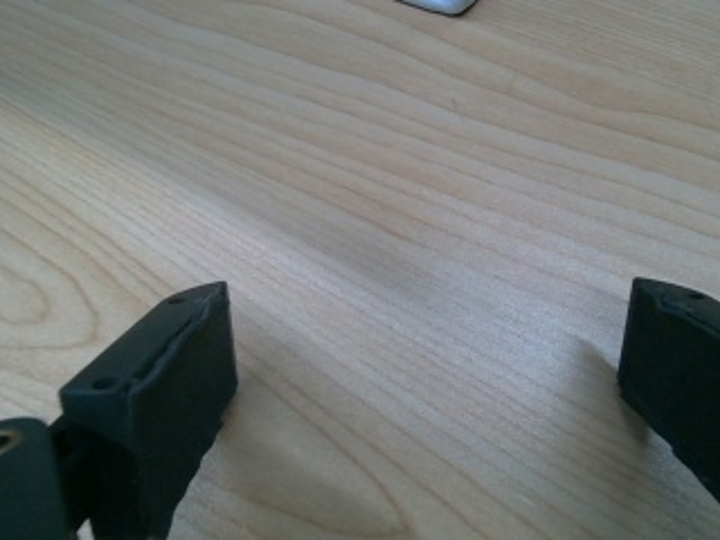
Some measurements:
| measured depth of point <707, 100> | 14.5 cm. |
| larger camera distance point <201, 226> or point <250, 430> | Point <201, 226>. |
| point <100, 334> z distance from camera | 11.6 cm. |
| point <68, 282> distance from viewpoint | 12.3 cm. |
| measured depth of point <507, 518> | 9.3 cm. |
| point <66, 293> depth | 12.1 cm. |
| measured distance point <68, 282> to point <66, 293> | 0.3 cm. |
